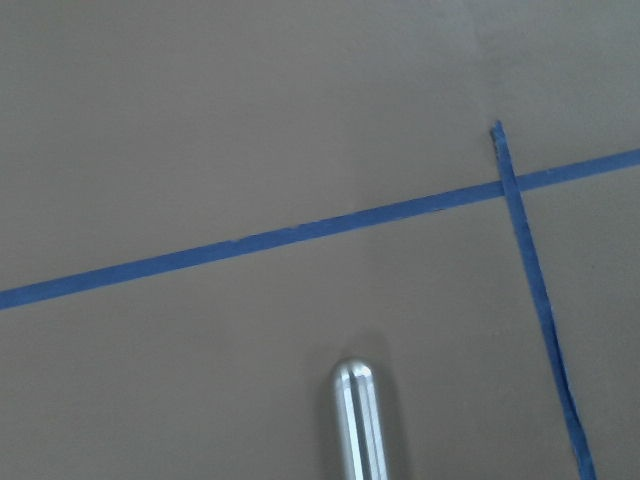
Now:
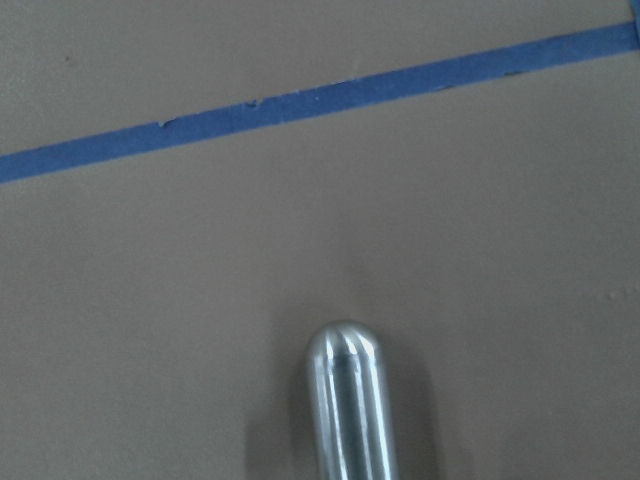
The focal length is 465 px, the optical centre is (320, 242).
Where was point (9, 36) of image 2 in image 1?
[130, 185]
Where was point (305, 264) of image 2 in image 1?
[326, 323]
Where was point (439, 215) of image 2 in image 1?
[402, 291]
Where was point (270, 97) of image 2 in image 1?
[301, 224]
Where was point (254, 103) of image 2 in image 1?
[291, 228]
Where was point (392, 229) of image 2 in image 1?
[376, 300]
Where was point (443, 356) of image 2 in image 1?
[408, 373]
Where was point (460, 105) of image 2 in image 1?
[410, 228]
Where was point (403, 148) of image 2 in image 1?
[380, 253]
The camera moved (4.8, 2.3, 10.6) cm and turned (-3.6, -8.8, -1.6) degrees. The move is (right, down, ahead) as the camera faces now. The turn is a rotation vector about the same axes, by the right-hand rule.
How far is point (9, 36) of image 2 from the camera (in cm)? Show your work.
Match in image 1: (130, 185)
Lens distortion: small
With the camera's turn undone = (130, 185) rotated by (3.6, 8.8, 1.6) degrees = (210, 154)
Disparity in x = 210 - 9 = 201 px
Pixels from centre = 210 - 320 = -110 px
Depth = (focal length * move right - pixels from centre * move ahead) / disparity = (465 * 4.8 - (-110) * 10.6) / 201 = (2232 - (-1166)) / 201 = 3398 / 201 = 16.9 cm
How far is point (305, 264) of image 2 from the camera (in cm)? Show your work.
Match in image 1: (326, 323)
Lens distortion: small
With the camera's turn undone = (326, 323) rotated by (3.6, 8.8, 1.6) degrees = (396, 295)
Disparity in x = 396 - 305 = 91 px
Pixels from centre = 396 - 320 = 76 px
Depth = (focal length * move right - pixels from centre * move ahead) / disparity = (465 * 4.8 - 76 * 10.6) / 91 = (2232 - 805.6) / 91 = 1426.4 / 91 = 15.7 cm
